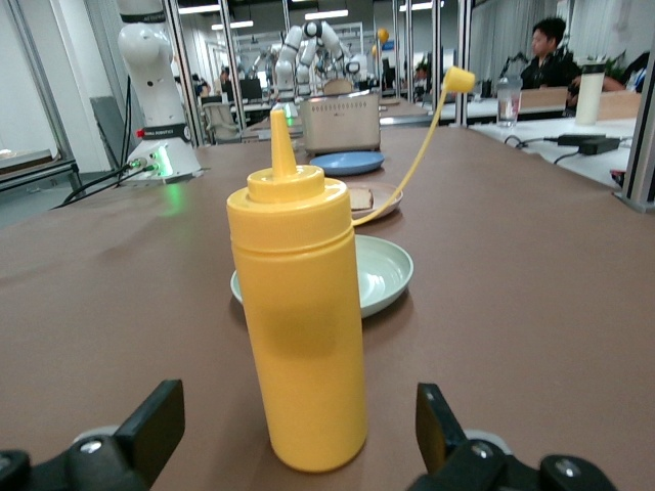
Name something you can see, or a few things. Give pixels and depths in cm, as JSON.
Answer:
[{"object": "yellow squeeze bottle", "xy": [303, 327], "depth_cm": 19.2}]

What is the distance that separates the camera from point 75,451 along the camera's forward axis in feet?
0.334

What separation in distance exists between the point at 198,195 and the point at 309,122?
48.9 cm

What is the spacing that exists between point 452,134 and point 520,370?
1.326 meters

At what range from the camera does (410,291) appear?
0.424 metres

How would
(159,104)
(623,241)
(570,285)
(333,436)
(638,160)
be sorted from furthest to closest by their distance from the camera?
(159,104) > (638,160) > (623,241) > (570,285) > (333,436)

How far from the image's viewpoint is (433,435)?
12.3 centimetres

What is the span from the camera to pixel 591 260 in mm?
453

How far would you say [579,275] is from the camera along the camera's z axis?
0.423 m

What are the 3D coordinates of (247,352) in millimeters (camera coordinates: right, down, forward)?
(-73, 92, 347)

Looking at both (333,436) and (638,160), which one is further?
(638,160)

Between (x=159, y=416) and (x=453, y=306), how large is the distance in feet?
1.034

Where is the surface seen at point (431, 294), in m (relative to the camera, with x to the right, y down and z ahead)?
(0.106, 0.049, 0.413)

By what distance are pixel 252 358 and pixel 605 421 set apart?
258 mm

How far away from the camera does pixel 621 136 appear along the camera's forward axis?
46.91 inches

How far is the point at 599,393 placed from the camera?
269 millimetres

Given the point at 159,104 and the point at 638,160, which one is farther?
the point at 159,104

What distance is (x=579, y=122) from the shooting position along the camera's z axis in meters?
1.492
